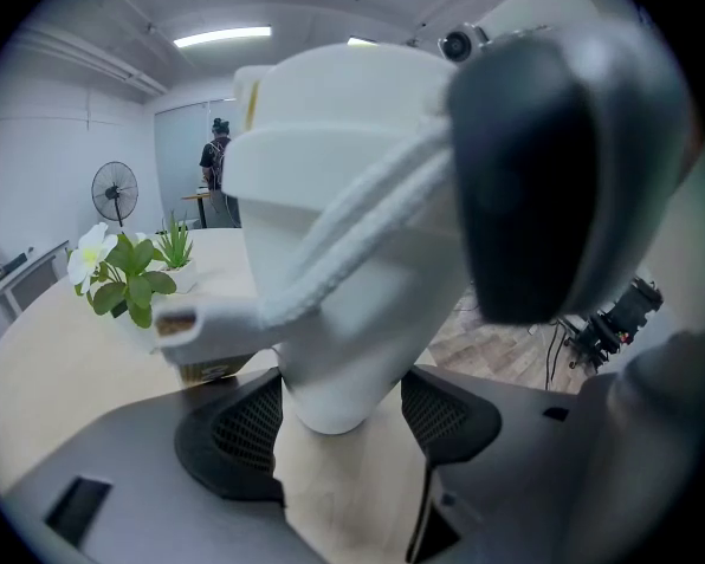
[request] The spot at pixel (193, 291) and the spot at pixel (312, 448): which one is nearer to the camera?
[reply] The spot at pixel (312, 448).
[request] From where this photo was taken, how far away is the spot at pixel (349, 356) in centimeters?
[reply] About 5.0 centimeters.
[request] Point to the white bottle, then give the depth in centimeters.
[reply] (361, 321), 4.2 centimeters
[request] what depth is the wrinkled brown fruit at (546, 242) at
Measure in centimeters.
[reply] I don't see any wrinkled brown fruit in this image.
